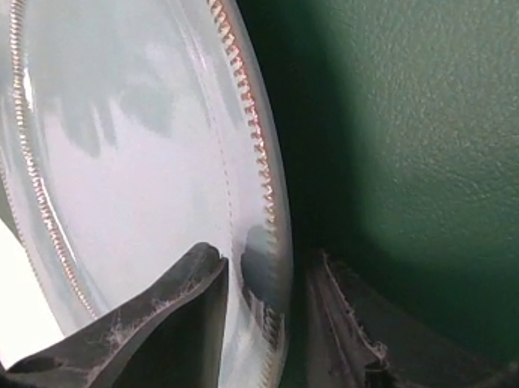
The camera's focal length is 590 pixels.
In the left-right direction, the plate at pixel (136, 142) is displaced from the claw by 4.4 cm to the left.
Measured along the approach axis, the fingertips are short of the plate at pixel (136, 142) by 5.6 cm.
